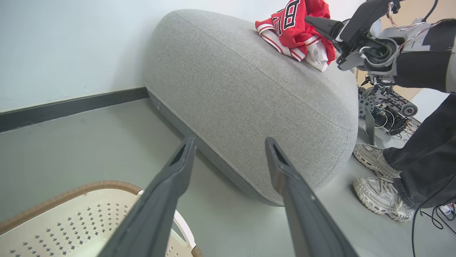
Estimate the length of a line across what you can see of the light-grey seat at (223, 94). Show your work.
True span ~ 52.2 cm
Opposite edges: (145, 56), (348, 157)
Apparent span = sqrt((348 - 145)**2 + (157 - 56)**2) = 227 px
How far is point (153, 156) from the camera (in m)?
0.466
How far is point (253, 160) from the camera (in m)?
0.373
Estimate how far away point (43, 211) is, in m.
0.186
